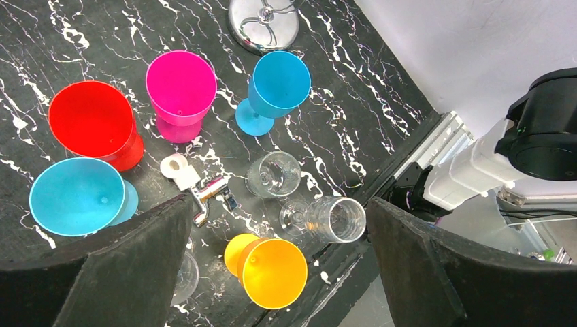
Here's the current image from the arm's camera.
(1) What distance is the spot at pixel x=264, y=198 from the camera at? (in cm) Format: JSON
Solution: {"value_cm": 53.9}
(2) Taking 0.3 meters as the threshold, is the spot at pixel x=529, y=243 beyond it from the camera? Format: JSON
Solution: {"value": true}
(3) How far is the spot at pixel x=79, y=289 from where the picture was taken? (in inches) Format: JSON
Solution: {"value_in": 2.6}
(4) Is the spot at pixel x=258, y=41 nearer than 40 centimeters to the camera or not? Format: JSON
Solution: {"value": false}
